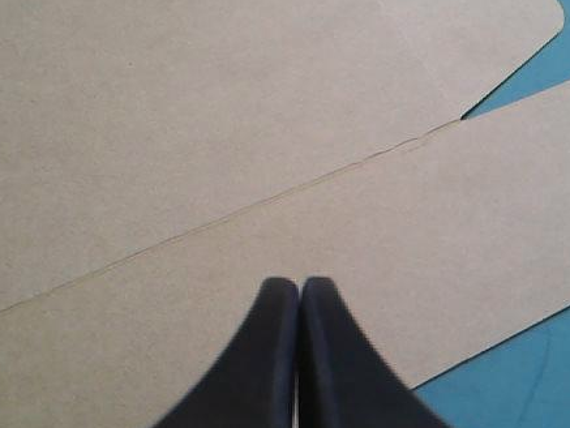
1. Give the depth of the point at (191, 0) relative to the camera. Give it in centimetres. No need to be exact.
That's 36 cm.
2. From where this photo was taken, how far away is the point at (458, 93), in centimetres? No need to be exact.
Approximately 33 cm.
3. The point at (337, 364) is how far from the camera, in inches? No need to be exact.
About 4 in from the camera.
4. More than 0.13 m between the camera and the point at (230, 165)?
yes
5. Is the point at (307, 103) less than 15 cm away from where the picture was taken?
no
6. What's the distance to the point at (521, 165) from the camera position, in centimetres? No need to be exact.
Depth: 31 cm.
